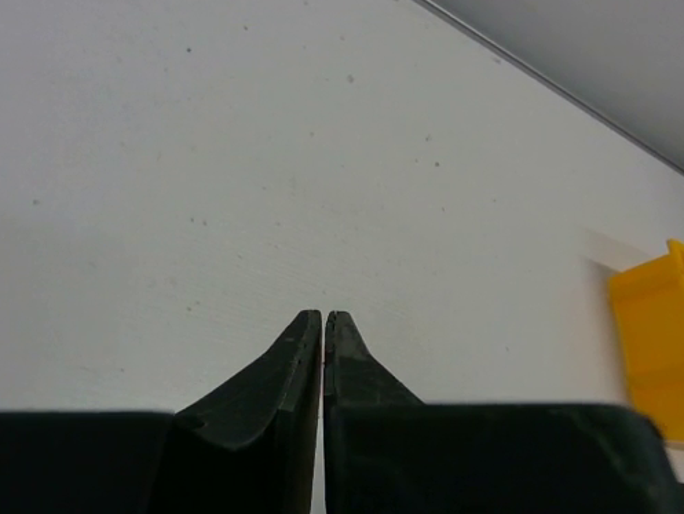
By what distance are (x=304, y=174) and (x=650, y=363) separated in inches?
14.15

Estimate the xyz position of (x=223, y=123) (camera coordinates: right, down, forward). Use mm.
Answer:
(-82, -92, 372)

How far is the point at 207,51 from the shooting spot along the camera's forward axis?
15.38 inches

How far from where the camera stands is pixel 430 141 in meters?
0.484

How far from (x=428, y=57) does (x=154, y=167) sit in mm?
322

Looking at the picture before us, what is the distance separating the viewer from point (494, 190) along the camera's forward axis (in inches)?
19.92

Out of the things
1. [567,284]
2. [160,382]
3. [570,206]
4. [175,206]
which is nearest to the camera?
[160,382]

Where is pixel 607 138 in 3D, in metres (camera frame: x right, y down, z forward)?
(0.336, -0.150, 0.676)

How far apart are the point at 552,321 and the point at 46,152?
1.340 feet

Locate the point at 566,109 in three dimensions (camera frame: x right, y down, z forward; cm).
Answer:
(27.1, -17.8, 64.7)

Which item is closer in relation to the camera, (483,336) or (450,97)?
(483,336)

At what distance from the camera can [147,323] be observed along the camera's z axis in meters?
0.292

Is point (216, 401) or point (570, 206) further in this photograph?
point (570, 206)

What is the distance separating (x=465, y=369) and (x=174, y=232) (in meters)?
0.228

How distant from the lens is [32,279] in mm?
271

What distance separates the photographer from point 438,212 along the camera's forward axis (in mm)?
452

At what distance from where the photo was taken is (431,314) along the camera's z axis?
0.401 meters

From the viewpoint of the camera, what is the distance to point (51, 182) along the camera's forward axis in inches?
11.63

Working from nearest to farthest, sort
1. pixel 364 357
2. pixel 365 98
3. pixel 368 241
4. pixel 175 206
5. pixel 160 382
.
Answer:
pixel 364 357, pixel 160 382, pixel 175 206, pixel 368 241, pixel 365 98

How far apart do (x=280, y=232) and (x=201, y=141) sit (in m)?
0.079

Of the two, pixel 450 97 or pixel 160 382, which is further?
pixel 450 97

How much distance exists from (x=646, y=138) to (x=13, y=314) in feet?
2.724

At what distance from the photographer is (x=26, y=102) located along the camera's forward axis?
1.004 feet
